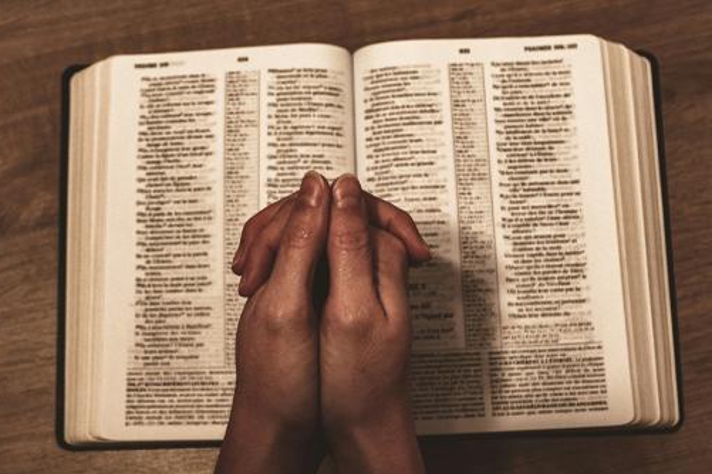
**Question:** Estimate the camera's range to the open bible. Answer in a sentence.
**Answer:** It's 57.3 centimeters away.

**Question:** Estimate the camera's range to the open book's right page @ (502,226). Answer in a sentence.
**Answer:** It's 57.3 centimeters away.

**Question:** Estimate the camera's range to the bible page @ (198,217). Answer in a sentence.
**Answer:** It's 57.6 centimeters away.

